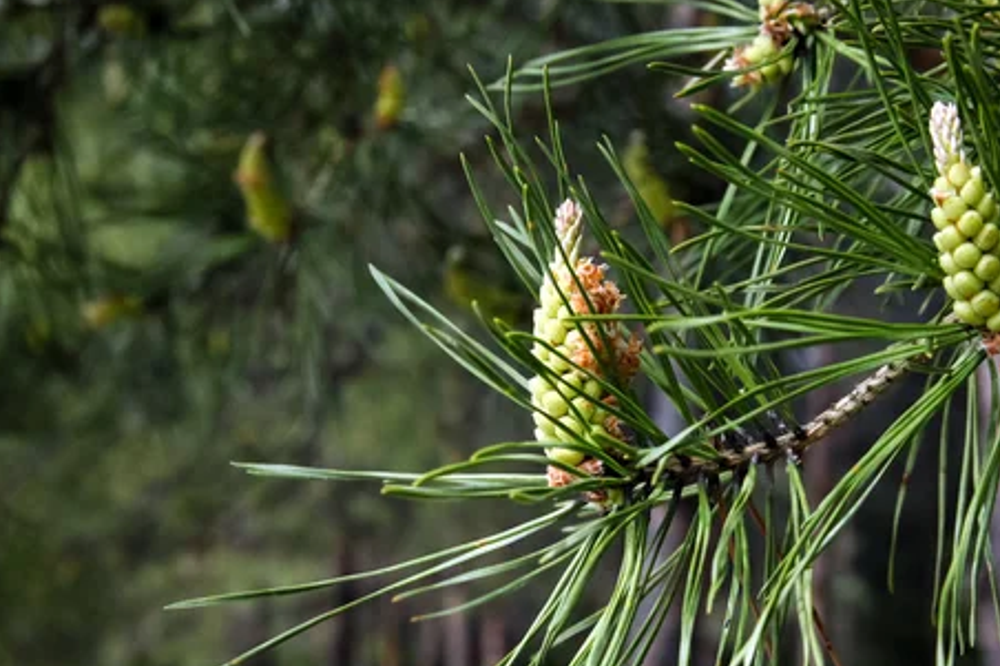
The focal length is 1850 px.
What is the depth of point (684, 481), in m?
0.286
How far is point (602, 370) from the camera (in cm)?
27.8
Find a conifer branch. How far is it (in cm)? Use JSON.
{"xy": [786, 439], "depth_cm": 28.3}
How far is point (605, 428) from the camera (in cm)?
28.1
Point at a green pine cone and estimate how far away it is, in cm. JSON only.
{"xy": [972, 235], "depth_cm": 25.6}
